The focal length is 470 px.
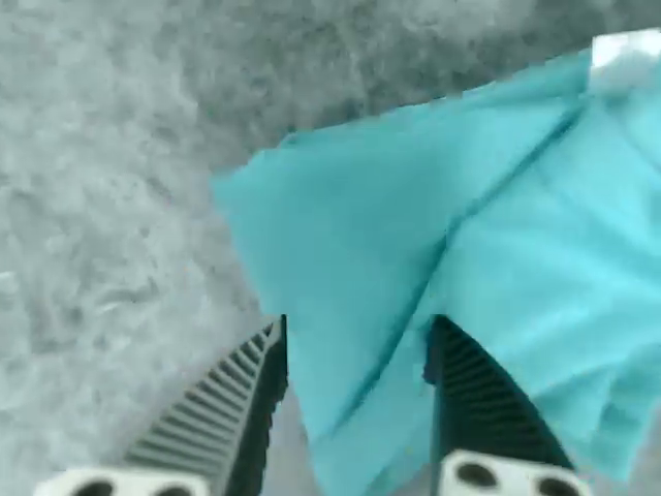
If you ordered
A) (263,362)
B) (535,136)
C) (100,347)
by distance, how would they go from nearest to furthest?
(263,362) < (535,136) < (100,347)

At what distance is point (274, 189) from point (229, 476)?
0.093m

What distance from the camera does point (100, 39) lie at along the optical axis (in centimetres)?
14.1

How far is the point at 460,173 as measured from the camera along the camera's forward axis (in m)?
0.139

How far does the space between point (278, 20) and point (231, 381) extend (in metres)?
0.103

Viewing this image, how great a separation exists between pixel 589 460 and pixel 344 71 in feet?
0.545

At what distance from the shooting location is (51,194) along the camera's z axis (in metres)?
0.157

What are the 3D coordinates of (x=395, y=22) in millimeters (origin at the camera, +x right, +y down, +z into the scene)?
(19, -66, 136)

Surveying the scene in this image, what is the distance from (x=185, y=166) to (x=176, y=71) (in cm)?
2.9

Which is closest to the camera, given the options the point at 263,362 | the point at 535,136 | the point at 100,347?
the point at 263,362

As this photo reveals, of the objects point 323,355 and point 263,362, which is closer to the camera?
point 263,362

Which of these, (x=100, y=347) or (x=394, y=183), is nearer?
(x=394, y=183)

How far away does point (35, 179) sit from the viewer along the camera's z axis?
15.6cm

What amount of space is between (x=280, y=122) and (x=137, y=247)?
0.218 feet

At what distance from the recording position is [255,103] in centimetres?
14.5

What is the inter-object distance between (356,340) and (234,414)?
0.076 metres

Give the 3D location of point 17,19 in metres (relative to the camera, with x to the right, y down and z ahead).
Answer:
(-0.093, -0.069, 0.138)

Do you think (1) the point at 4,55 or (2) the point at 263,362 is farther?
(1) the point at 4,55

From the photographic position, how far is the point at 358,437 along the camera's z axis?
0.167 metres

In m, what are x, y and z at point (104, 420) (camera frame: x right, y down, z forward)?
(-0.090, 0.068, 0.189)

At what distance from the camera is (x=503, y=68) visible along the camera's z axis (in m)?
0.140

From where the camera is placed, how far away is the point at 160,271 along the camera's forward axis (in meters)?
0.165

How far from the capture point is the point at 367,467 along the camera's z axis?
0.562ft
